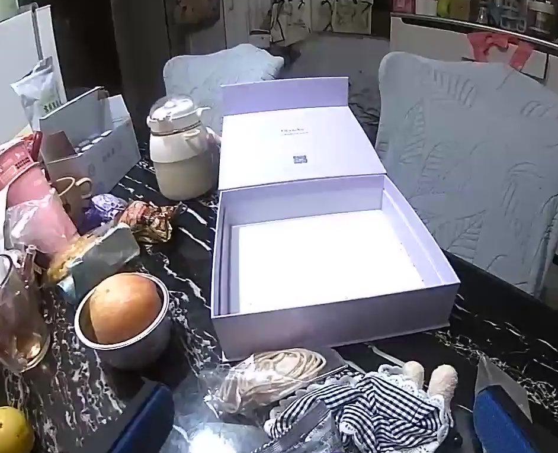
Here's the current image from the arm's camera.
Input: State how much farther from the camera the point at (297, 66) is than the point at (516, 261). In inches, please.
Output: Depth difference is 65.6 inches.
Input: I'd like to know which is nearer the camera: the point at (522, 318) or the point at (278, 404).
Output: The point at (278, 404) is closest.
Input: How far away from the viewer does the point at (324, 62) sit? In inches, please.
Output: Approximately 90.9 inches.
